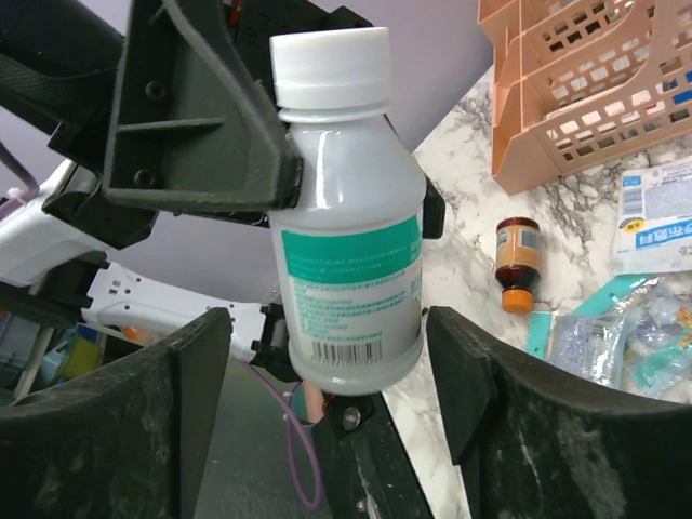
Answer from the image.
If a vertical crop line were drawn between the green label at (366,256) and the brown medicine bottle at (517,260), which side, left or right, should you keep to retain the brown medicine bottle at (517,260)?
right
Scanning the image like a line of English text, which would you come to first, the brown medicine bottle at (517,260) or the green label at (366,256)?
the green label
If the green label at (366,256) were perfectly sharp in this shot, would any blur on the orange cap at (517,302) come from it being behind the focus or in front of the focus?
behind the focus
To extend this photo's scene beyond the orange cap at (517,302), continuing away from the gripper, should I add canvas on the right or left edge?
right
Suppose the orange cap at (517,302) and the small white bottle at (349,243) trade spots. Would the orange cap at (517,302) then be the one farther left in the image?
yes
